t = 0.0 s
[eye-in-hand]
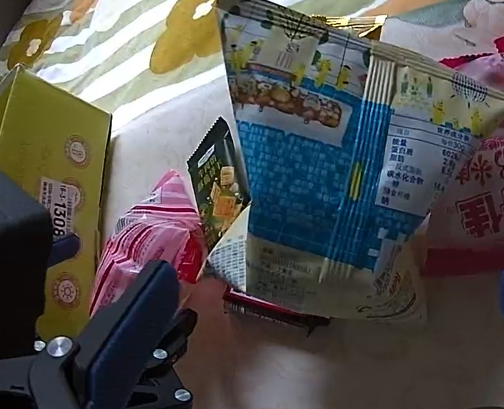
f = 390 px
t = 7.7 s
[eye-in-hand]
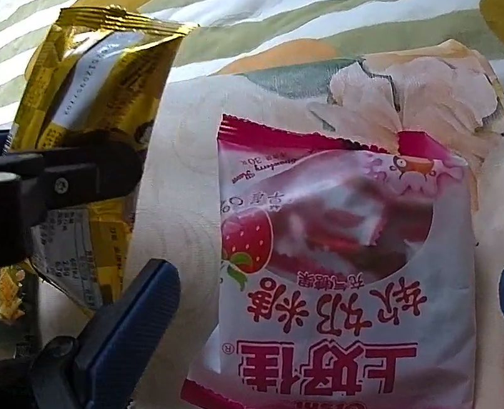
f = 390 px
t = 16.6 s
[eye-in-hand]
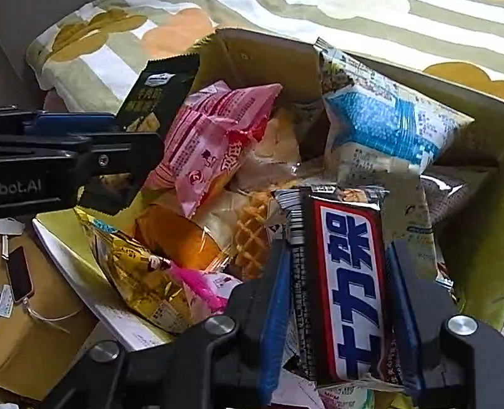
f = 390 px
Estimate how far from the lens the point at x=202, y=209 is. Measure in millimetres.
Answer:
288 millimetres
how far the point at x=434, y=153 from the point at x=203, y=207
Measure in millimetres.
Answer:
170 millimetres
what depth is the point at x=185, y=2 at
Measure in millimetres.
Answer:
912 millimetres
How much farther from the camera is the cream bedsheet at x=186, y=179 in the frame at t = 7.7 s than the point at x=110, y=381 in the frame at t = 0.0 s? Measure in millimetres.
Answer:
94 millimetres
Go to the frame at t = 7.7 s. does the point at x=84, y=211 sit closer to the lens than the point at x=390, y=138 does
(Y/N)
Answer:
Y
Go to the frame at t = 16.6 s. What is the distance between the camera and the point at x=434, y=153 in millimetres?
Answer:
188 millimetres
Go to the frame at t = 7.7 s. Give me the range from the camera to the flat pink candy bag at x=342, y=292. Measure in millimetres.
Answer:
110 millimetres
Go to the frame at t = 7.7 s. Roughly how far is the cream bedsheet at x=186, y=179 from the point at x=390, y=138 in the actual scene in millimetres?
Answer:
92 millimetres
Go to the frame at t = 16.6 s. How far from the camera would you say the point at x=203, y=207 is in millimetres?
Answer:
288 millimetres
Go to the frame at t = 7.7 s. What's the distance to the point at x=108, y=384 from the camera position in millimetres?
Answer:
75 millimetres
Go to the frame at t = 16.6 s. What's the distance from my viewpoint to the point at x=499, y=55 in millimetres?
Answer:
646 millimetres
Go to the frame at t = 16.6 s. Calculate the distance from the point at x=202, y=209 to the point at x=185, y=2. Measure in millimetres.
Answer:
834 millimetres
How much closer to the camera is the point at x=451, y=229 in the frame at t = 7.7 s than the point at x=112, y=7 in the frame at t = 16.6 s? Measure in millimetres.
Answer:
831 millimetres
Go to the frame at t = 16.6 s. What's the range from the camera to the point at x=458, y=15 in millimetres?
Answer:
743 millimetres
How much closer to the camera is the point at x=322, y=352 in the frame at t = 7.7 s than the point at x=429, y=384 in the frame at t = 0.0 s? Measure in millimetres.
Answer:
46 millimetres
